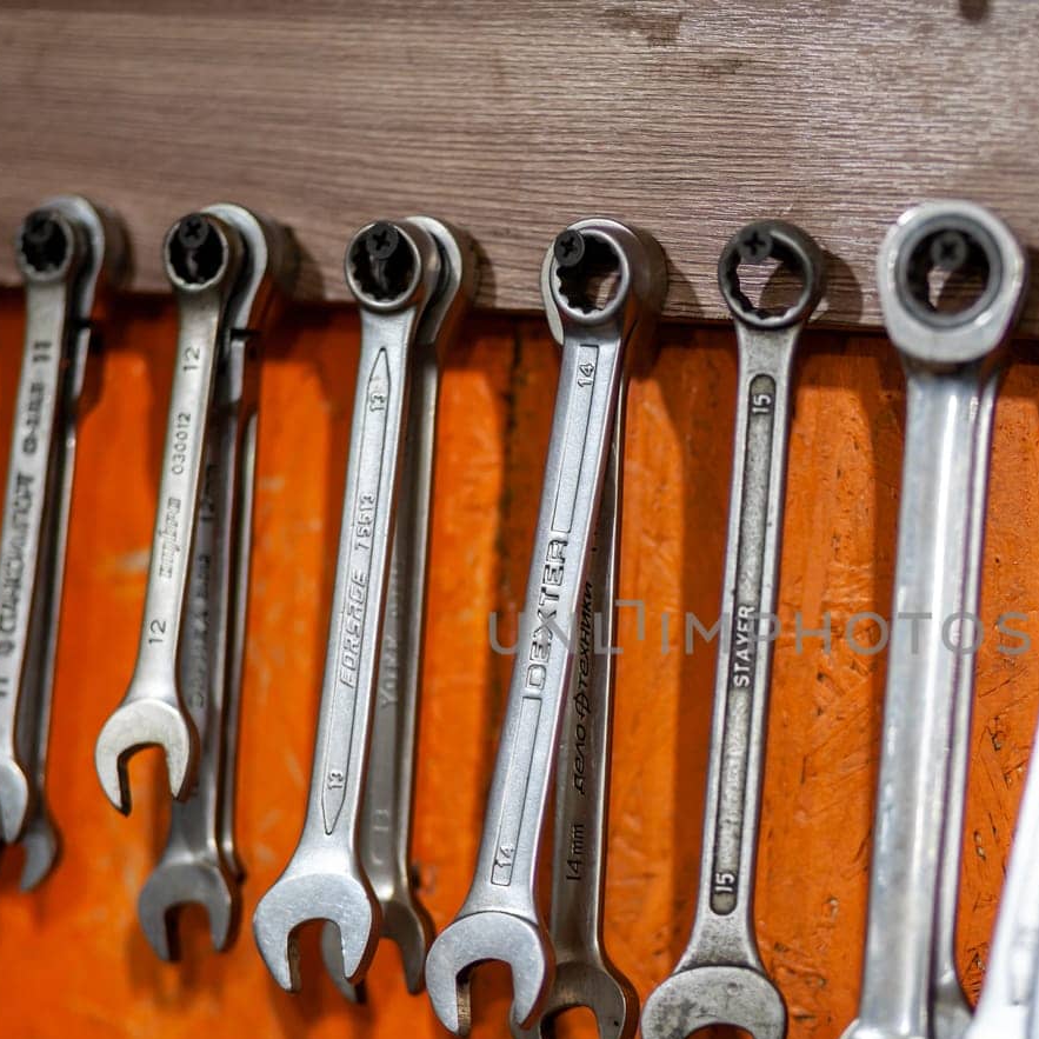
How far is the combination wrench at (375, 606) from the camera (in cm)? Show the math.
Edges: (404, 217), (350, 1000)
Physical size parallel to the image plane ≈ 17.4 cm
Size in the image = √((404 - 350)² + (1000 - 217)²) = 785 px
Focal length ≈ 2500 px
Depth = focal length · physical size / size in the image = 2500 · 17.4 / 785 = 55.4 cm
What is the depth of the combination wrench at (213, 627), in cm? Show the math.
Edges: (242, 208), (175, 955)
Physical size parallel to the image plane ≈ 17.4 cm
Size in the image = √((242 - 175)² + (955 - 208)²) = 750 px
Depth = focal length · physical size / size in the image = 2500 · 17.4 / 750 = 58.0 cm
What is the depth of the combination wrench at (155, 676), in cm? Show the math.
Edges: (208, 209), (125, 814)
Physical size parallel to the image plane ≈ 13.8 cm
Size in the image = √((208 - 125)² + (814 - 209)²) = 611 px
Depth = focal length · physical size / size in the image = 2500 · 13.8 / 611 = 56.5 cm
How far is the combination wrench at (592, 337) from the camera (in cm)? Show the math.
Edges: (593, 217), (465, 1037)
Physical size parallel to the image plane ≈ 18.0 cm
Size in the image = √((593 - 465)² + (1037 - 217)²) = 830 px
Depth = focal length · physical size / size in the image = 2500 · 18.0 / 830 = 54.2 cm
